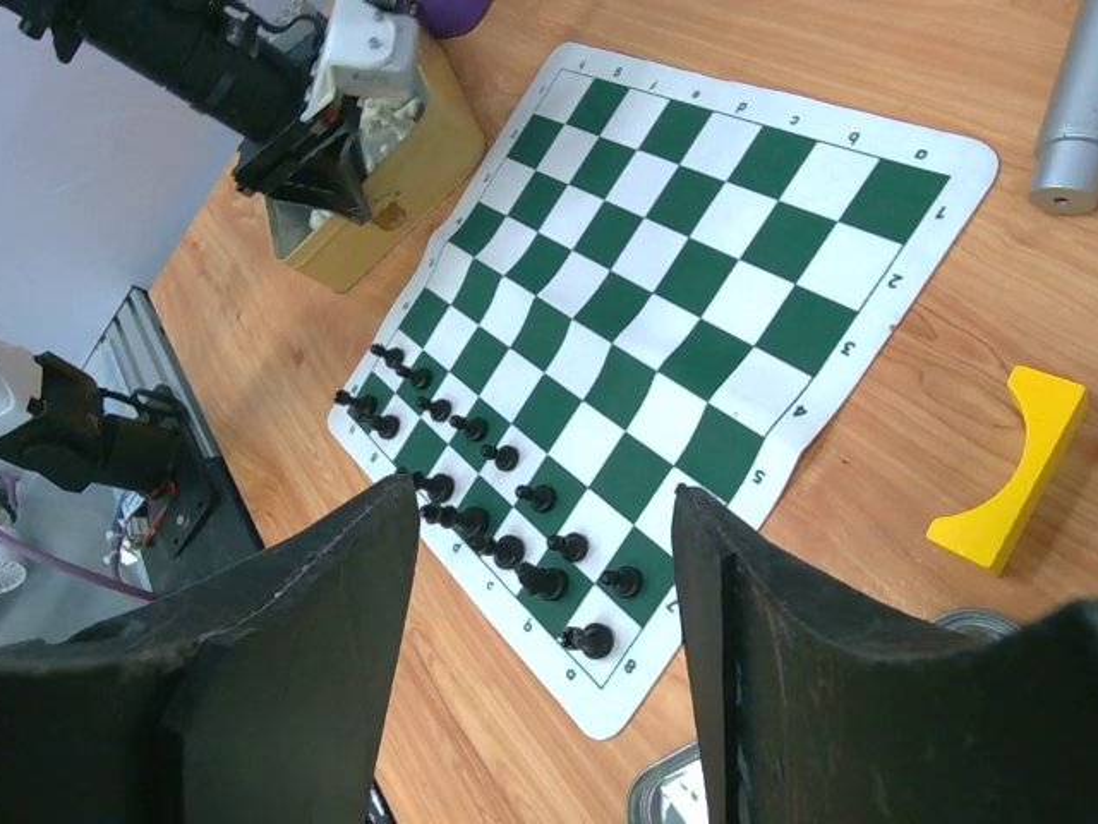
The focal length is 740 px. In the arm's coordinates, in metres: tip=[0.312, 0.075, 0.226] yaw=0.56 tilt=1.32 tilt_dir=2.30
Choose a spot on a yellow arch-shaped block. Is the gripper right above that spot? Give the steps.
Yellow arch-shaped block: pixel (980, 533)
Going straight down, the gripper lands at: (825, 610)
Gap right in the image ≈ 0.067 m
Gap up in the image ≈ 0.020 m
Image right, in the arm's axes = (cos(yaw), sin(yaw)) = (cos(0.56), sin(0.56)) = (0.847, 0.531)
Image up, in the arm's axes = (-sin(yaw), cos(yaw)) = (-0.531, 0.847)
Move = gap right × image right + gap up × image up = 0.067 × (0.847, 0.531) + 0.020 × (-0.531, 0.847) = (0.046, 0.053) m
New position = tip + move = (0.312, 0.075) + (0.046, 0.053) = (0.358, 0.128) m
Length of the move = √(0.046² + 0.053²) = 0.070 m
Lined up (within 0.02 m)? 0.070 ≥ 0.02, so no
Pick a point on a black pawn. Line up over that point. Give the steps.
Black pawn: pixel (544, 582)
Going straight down, the gripper lands at: (825, 610)
Gap right in the image ≈ -0.139 m
Gap up in the image ≈ 0.022 m
Image right, in the arm's axes = (cos(yaw), sin(yaw)) = (cos(0.56), sin(0.56)) = (0.847, 0.531)
Image up, in the arm's axes = (-sin(yaw), cos(yaw)) = (-0.531, 0.847)
Move = gap right × image right + gap up × image up = -0.139 × (0.847, 0.531) + 0.022 × (-0.531, 0.847) = (-0.129, -0.055) m
New position = tip + move = (0.312, 0.075) + (-0.129, -0.055) = (0.183, 0.020) m
Length of the move = √((-0.129)² + (-0.055)²) = 0.140 m
Lined up before the move (within 0.02 m)? 0.140 ≥ 0.02, so no
